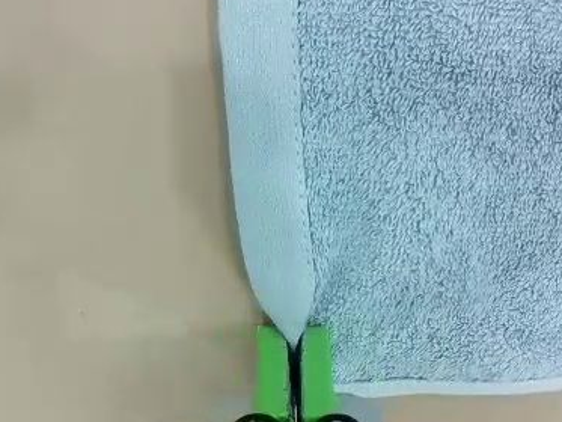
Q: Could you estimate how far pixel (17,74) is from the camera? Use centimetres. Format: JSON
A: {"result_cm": 13.0}
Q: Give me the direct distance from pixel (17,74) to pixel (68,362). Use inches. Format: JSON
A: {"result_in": 3.6}
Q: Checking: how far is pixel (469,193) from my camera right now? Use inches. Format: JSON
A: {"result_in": 5.4}
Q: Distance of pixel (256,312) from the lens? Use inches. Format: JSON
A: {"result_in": 6.1}
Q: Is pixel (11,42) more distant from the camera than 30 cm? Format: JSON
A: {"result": false}
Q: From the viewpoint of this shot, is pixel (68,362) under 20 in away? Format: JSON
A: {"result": true}
